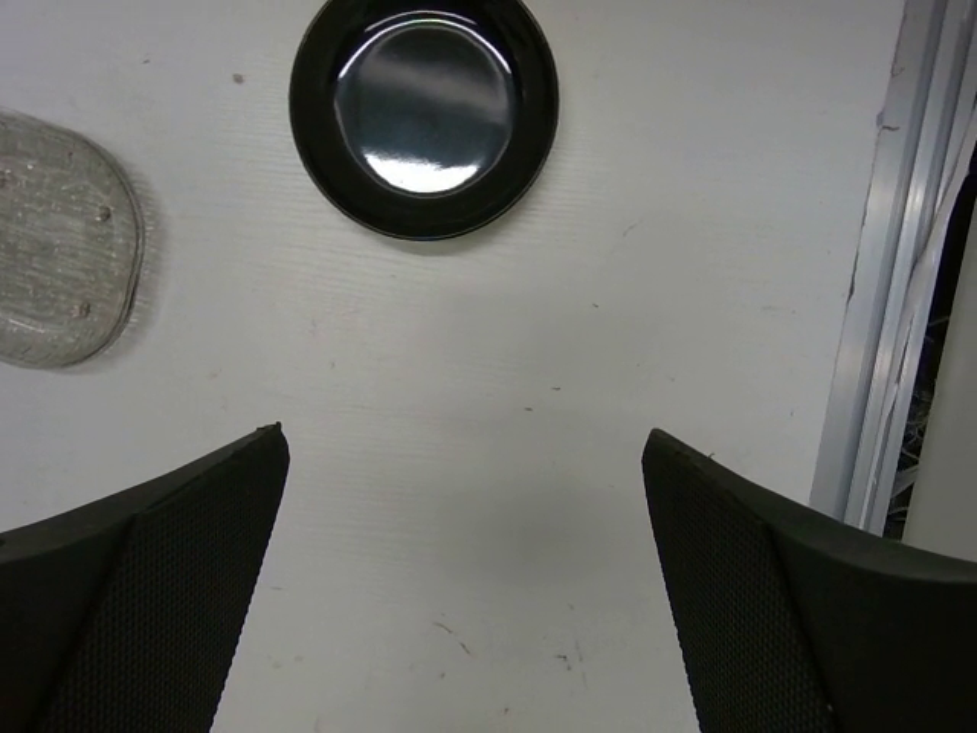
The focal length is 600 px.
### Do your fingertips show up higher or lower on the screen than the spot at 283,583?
higher

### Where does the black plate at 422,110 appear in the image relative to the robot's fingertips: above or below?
above

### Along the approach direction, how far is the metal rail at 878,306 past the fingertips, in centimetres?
19.6

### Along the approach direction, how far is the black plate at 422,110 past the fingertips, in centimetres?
25.0

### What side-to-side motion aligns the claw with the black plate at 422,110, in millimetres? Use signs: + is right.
-34

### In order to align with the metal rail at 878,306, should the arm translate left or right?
right

